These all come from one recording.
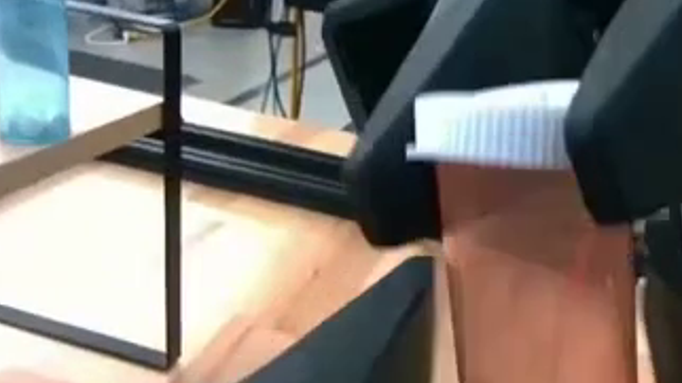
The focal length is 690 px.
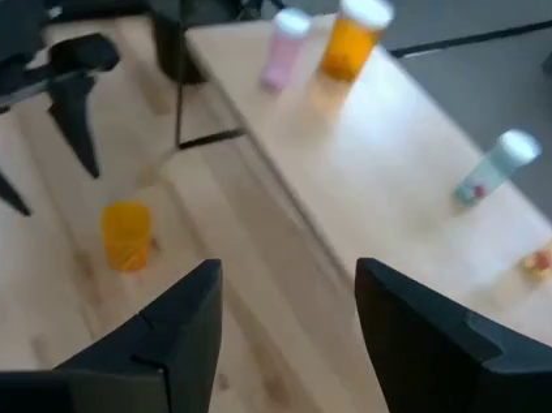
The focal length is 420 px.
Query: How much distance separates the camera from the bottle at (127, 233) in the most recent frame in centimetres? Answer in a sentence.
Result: Its depth is about 35.7 cm.
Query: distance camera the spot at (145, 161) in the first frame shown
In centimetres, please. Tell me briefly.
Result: 59.4 cm from the camera.
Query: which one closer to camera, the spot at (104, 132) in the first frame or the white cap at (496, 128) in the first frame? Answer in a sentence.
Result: That's the white cap at (496, 128) in the first frame.
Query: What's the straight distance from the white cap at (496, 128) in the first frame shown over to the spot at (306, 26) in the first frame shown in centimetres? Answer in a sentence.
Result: My estimate is 90.4 cm.
